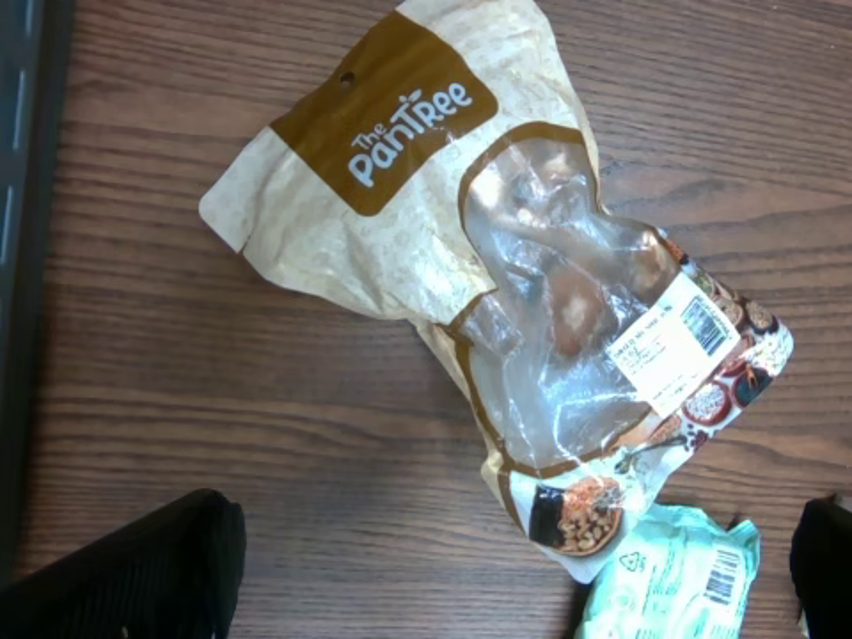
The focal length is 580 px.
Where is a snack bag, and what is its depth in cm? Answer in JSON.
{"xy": [402, 203], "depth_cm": 20.0}
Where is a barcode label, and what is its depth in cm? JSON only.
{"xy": [726, 567], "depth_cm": 26.4}
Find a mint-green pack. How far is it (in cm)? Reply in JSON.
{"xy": [678, 574], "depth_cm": 25.9}
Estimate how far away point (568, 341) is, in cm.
23.2
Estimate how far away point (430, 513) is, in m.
0.260
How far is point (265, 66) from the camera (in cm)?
23.4
